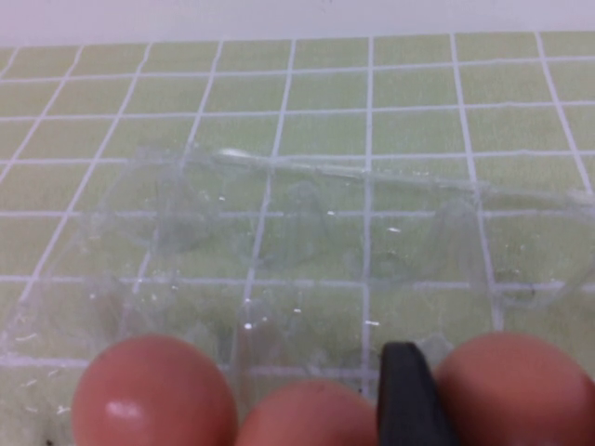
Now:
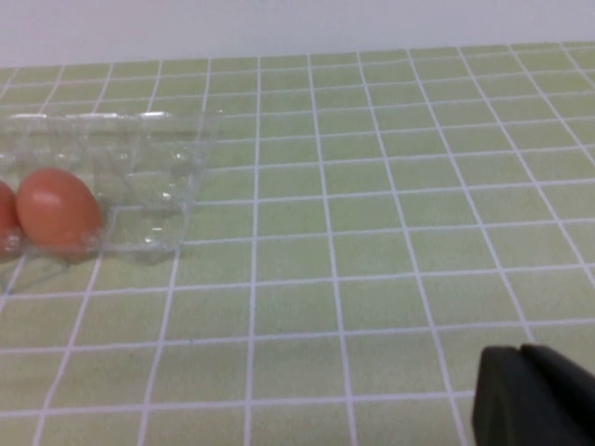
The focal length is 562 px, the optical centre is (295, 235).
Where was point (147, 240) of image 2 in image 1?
out of view
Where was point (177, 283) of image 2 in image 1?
out of view
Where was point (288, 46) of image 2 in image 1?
out of view
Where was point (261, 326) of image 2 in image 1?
out of view
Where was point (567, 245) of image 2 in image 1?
out of view
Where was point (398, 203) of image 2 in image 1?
out of view
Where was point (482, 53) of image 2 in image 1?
out of view
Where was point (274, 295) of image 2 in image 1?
out of view
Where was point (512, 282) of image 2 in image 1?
out of view
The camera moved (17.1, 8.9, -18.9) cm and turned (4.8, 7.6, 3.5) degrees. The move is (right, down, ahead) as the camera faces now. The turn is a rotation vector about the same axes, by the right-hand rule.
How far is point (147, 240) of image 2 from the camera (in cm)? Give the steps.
Same point in image 1: out of view, so can't triangulate
Estimated depth ~ 35.9 cm
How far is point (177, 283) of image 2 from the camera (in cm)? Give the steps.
Same point in image 1: out of view, so can't triangulate
Estimated depth ~ 33.1 cm
